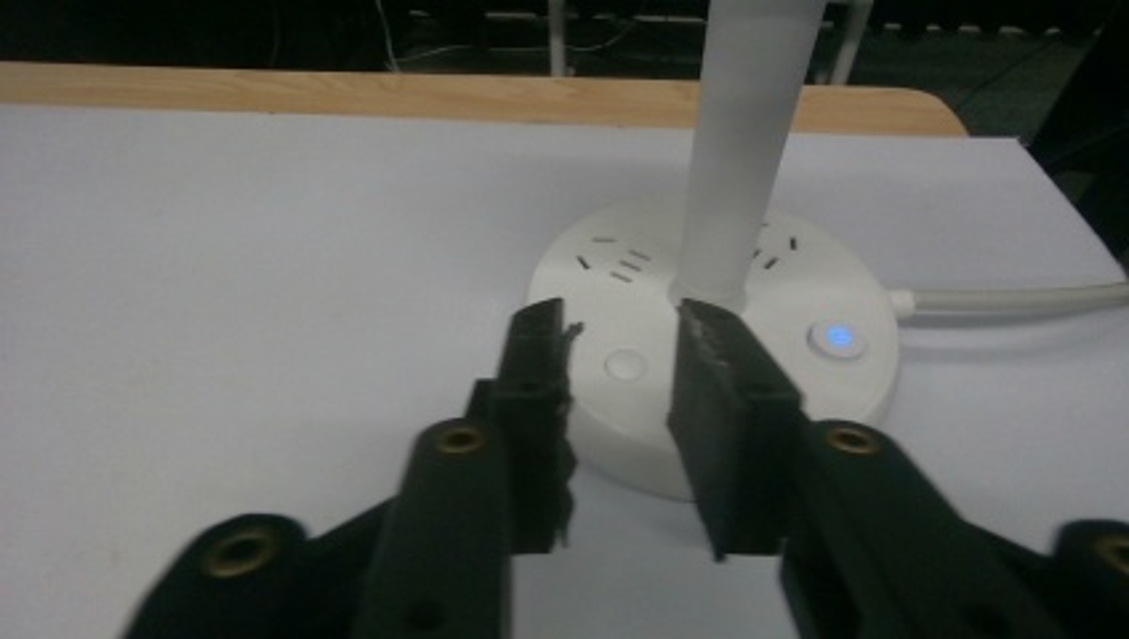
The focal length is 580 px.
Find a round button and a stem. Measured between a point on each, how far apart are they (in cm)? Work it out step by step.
Round button: at (621, 363), depth ≈ 17.0 cm
Stem: at (738, 147), depth ≈ 13.7 cm
Gap in the image plane ≈ 5.9 cm
Depth gap = 17.0 − 13.7 = 3.3 cm
Straight-line distance = √(gap in the image plane² + depth gap²) = √(5.9² + 3.3²) = 6.8 cm
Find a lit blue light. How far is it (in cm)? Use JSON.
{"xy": [837, 336], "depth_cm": 17.2}
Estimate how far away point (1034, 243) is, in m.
0.249
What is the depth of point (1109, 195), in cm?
103.3
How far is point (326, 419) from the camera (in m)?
0.193
